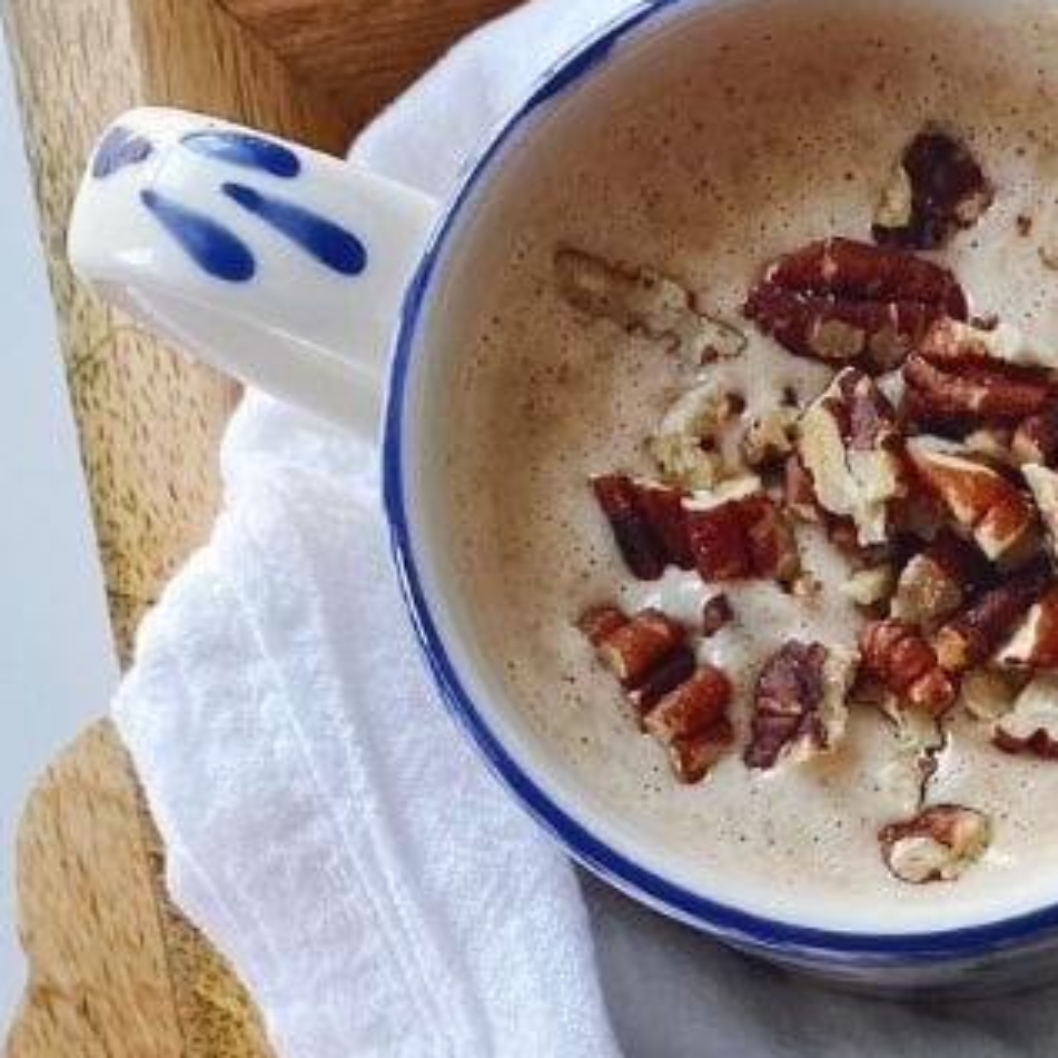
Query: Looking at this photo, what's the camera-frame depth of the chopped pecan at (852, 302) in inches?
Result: ~16.7 inches
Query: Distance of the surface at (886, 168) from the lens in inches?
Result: ~17.0 inches
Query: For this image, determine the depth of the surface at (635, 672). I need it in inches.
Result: ~16.7 inches
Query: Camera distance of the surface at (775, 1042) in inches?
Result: ~18.4 inches
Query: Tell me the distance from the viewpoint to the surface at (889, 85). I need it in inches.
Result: ~16.9 inches
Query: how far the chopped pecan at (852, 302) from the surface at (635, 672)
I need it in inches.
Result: ~1.6 inches
